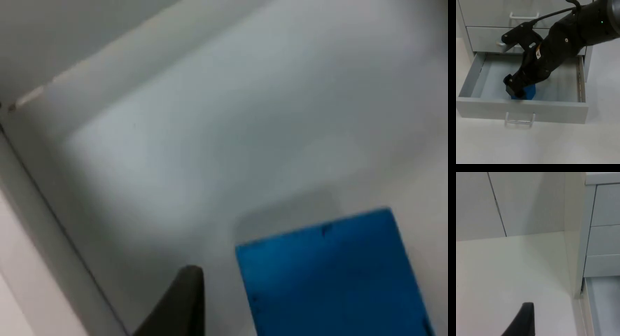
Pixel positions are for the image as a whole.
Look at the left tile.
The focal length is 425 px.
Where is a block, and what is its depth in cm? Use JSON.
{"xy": [334, 273], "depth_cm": 13.3}
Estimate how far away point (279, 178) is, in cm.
18.8
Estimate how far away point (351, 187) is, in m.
0.188
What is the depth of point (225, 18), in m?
0.208
